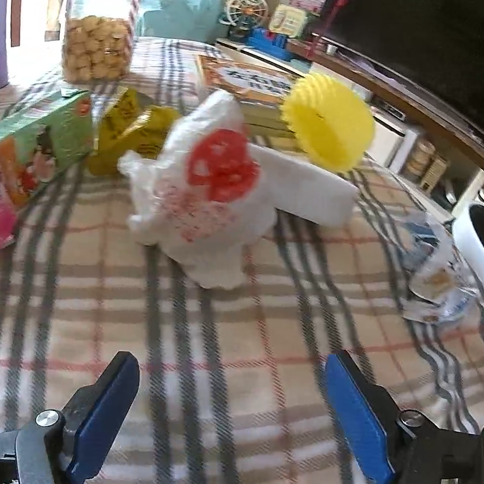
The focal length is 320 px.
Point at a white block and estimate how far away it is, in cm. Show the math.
Location: (307, 185)
Edges: (287, 212), (307, 161)
Size in pixels = √((307 - 287)² + (212 - 161)²) = 55 px
Actual size ≈ 3.1 cm
Depth = focal length · actual size / size in pixels = 320 · 3.1 / 55 = 18.0 cm
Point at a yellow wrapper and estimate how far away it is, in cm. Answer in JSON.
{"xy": [130, 133], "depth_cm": 16.5}
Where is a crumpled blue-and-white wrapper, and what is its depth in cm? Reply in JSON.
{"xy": [437, 267], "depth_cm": 15.5}
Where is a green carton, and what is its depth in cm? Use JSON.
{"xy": [37, 149], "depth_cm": 15.8}
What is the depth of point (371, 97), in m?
1.199
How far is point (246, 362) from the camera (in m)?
0.141
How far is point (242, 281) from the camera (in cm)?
16.7
